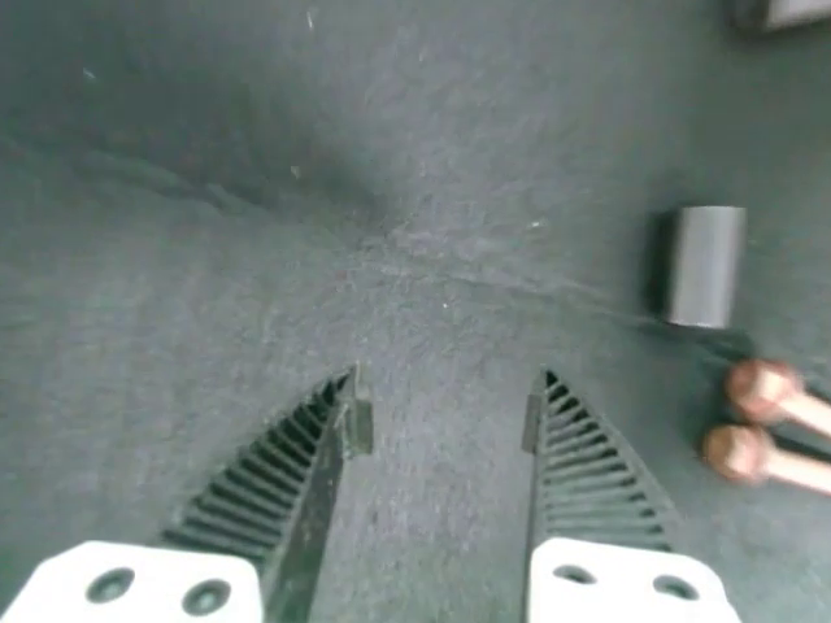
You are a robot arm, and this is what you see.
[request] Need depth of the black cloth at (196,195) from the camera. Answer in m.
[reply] Looks like 0.164 m.
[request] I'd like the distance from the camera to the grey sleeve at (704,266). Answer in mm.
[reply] The depth is 160 mm.
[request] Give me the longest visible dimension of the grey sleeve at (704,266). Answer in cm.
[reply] That's around 3.3 cm.
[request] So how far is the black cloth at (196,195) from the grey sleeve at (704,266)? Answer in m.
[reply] 0.140 m or so.
